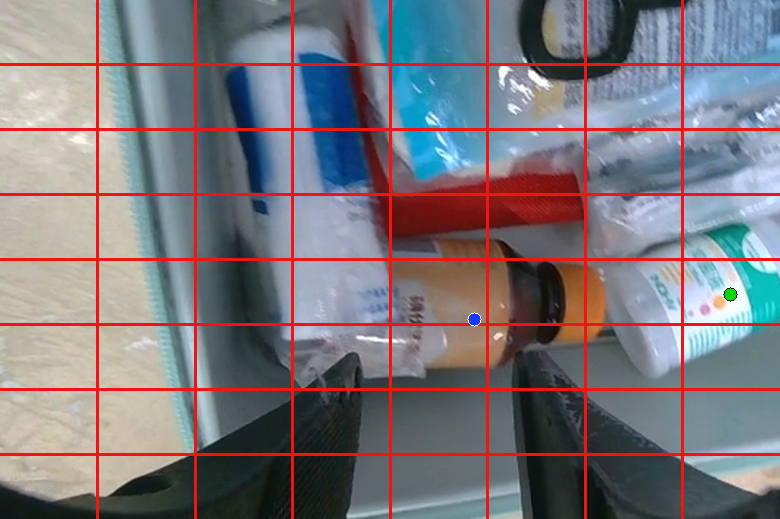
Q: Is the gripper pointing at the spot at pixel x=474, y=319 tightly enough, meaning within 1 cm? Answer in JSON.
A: {"estimate": false}
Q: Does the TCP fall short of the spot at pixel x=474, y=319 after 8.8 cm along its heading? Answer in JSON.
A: {"estimate": false}
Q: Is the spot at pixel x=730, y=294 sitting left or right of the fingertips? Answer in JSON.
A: {"estimate": "right"}
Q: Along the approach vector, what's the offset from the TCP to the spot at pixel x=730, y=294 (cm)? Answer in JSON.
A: {"estimate_cm": 5.9}
